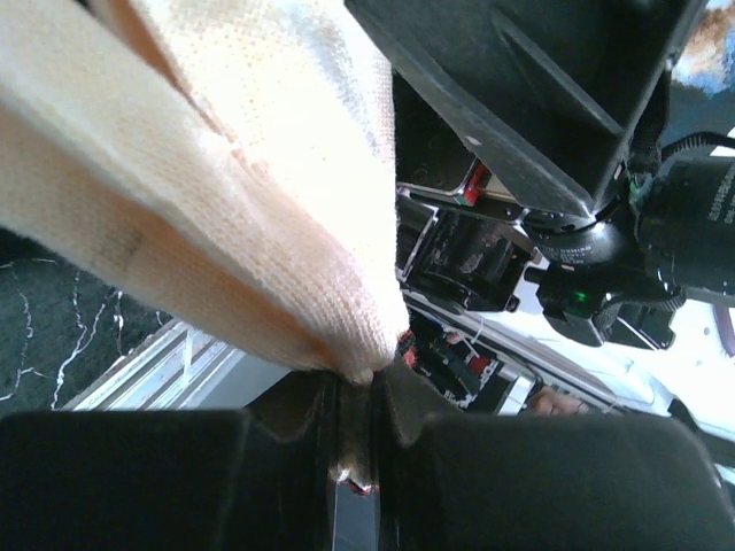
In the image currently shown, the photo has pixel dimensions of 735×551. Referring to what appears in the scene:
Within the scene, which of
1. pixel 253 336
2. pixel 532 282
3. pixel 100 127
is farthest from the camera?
pixel 532 282

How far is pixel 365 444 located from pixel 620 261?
0.191 meters

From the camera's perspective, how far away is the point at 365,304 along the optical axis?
0.095 m

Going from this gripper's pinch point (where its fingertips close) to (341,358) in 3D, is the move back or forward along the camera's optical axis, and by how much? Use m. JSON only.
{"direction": "back", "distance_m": 0.050}

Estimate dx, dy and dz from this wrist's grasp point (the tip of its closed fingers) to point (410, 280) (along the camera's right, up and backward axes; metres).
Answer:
(0.047, 0.018, -0.251)

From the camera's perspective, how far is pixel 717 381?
31.7 centimetres

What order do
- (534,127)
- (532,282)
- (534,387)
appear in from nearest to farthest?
(534,127) → (532,282) → (534,387)

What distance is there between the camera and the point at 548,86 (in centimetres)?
11.0

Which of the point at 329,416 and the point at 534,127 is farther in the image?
the point at 534,127

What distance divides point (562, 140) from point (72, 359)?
0.548ft

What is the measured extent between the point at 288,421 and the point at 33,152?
63mm

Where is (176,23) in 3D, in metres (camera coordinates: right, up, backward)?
(-0.033, 0.046, -0.080)

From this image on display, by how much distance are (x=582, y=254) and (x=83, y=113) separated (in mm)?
214

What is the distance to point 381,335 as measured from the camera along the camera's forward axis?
3.91 inches

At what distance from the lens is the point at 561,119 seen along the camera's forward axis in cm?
12.0

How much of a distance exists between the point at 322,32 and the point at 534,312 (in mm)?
327

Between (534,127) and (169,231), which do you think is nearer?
(169,231)

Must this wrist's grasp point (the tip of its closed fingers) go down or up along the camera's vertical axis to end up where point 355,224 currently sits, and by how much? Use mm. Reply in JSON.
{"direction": "up", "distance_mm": 31}

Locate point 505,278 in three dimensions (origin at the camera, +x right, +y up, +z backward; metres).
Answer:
(0.121, 0.001, -0.370)

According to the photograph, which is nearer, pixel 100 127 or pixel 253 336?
pixel 100 127

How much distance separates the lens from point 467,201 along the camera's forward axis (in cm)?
16.4

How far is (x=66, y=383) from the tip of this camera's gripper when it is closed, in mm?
101

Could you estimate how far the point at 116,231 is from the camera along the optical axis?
0.271 ft

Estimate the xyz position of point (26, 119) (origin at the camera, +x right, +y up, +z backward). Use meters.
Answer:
(-0.054, 0.026, -0.072)

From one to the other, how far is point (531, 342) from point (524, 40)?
0.627 m

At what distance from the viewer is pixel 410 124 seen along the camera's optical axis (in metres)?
0.178

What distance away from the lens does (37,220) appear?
78 millimetres
